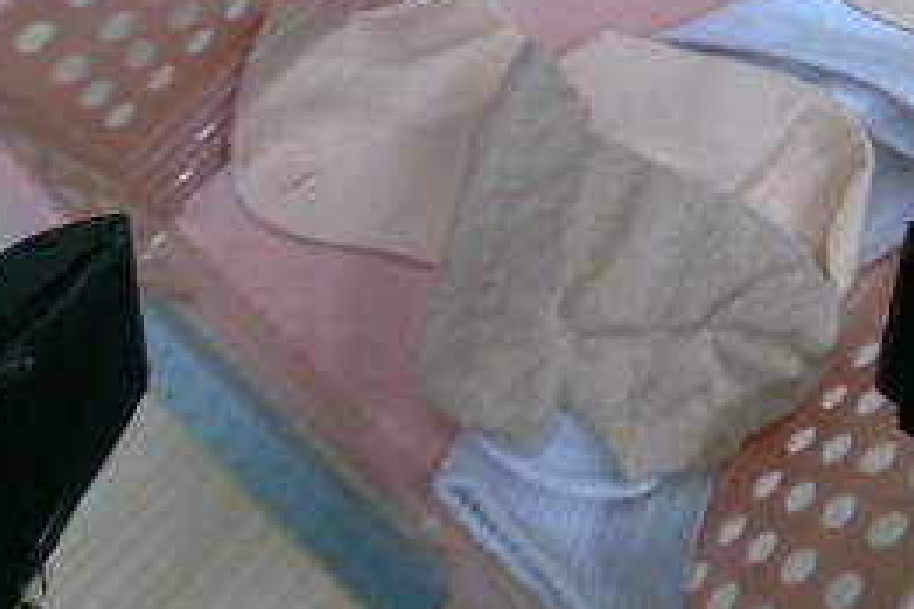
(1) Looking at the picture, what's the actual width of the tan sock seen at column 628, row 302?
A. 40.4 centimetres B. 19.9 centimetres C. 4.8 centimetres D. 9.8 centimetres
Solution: D.
